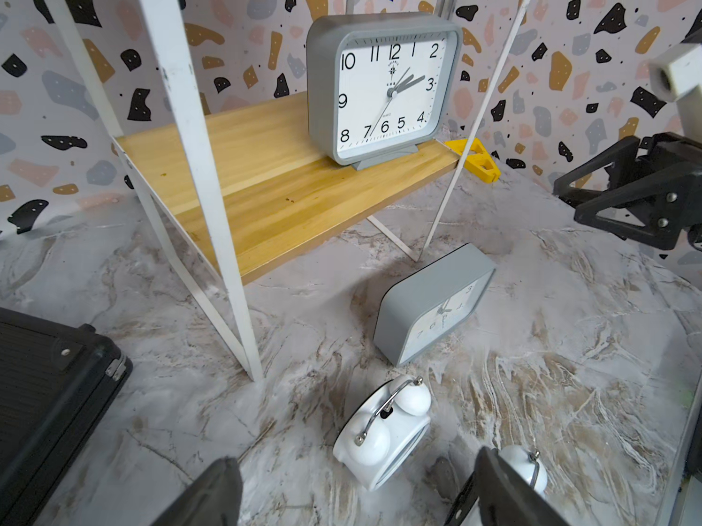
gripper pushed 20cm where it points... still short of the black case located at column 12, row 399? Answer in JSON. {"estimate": false}
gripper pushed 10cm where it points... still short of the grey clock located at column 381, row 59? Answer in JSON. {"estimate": true}
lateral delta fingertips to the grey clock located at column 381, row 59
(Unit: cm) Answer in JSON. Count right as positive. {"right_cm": 1.8}
